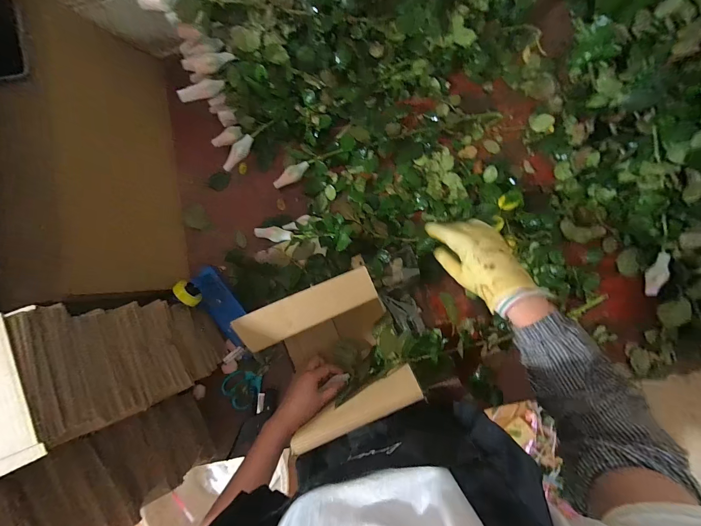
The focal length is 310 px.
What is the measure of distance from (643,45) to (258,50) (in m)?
0.73

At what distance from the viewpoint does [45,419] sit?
1.054ft

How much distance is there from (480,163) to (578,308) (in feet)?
1.16

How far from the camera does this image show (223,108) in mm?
645

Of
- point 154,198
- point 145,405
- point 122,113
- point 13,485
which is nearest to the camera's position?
point 13,485

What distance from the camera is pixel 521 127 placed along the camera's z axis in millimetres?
661

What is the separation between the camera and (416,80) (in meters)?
0.65

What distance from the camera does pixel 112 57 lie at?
2.275 feet

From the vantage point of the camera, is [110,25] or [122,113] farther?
[122,113]

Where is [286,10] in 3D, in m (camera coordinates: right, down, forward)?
(-0.120, -0.473, 0.572)

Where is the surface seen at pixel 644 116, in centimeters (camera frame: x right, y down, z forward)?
(56.8, -28.2, 59.0)

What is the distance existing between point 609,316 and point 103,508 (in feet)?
2.96

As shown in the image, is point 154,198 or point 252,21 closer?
point 252,21

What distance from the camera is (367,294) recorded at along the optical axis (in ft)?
1.50

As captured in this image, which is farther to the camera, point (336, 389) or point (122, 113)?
point (122, 113)

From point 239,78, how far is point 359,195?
329mm

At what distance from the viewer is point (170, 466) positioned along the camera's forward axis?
0.52 m

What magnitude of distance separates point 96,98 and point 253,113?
0.38 m

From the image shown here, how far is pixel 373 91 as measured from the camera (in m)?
0.67

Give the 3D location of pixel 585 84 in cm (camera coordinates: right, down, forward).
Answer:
(49.4, -37.6, 64.2)

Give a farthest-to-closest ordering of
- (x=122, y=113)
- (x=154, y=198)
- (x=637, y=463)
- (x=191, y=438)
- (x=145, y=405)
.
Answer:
(x=154, y=198) → (x=122, y=113) → (x=191, y=438) → (x=145, y=405) → (x=637, y=463)

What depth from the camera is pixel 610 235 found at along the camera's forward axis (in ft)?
2.05

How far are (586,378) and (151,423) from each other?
0.66 metres
